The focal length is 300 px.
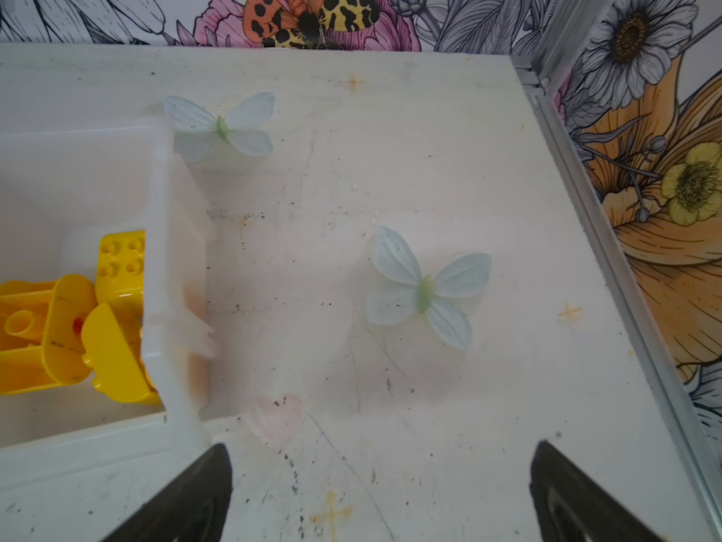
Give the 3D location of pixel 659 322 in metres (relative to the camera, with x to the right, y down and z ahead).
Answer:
(0.282, 0.045, 0.264)

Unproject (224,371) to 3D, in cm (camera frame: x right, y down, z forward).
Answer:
(-9.4, 6.6, 21.7)

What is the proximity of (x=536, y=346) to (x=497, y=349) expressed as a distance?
1.33 inches

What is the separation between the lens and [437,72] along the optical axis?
363 millimetres

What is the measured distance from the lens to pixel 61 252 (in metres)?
0.236

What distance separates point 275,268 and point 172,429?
4.66 inches

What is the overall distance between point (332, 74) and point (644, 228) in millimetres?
369

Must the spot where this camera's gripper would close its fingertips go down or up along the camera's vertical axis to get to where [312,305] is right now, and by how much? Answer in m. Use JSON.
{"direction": "up", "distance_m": 0.029}

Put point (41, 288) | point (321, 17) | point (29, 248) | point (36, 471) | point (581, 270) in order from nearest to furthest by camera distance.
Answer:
point (36, 471), point (41, 288), point (29, 248), point (581, 270), point (321, 17)

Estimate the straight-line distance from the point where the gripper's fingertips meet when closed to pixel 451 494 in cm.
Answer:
14.2

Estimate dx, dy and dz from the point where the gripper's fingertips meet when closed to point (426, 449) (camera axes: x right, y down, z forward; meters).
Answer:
(0.039, 0.062, 0.110)

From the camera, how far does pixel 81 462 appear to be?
0.549ft

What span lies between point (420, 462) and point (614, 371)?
0.178 m

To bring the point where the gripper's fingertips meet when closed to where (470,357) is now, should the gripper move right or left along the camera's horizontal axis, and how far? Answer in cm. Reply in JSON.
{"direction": "right", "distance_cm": 7.9}

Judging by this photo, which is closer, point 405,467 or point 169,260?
point 169,260

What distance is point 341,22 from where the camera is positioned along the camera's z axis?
36.9cm

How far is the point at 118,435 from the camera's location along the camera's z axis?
0.165 metres

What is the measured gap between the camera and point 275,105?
32.5 centimetres

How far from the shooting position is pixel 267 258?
0.252 metres

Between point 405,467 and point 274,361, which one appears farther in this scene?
point 274,361

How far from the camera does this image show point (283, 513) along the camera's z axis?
0.614 feet

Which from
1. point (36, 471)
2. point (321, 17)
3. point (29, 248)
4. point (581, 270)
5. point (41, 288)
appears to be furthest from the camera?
point (321, 17)

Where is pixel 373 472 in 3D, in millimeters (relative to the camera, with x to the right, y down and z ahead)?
(9, 125, 197)

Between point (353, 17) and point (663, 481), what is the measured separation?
50.5cm

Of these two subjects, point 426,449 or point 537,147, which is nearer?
point 426,449

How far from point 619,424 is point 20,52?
636 mm

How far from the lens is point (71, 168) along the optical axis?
208 mm
